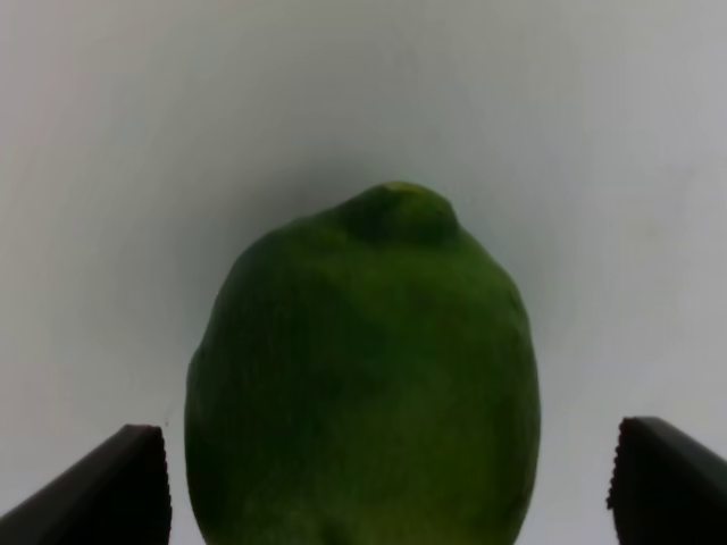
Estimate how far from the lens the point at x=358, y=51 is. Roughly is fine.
13 centimetres.
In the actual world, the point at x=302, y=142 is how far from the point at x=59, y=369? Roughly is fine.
7 centimetres.
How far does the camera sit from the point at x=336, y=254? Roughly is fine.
10 centimetres.
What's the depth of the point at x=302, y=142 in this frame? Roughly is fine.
14 centimetres.
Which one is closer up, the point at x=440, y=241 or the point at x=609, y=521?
The point at x=440, y=241.
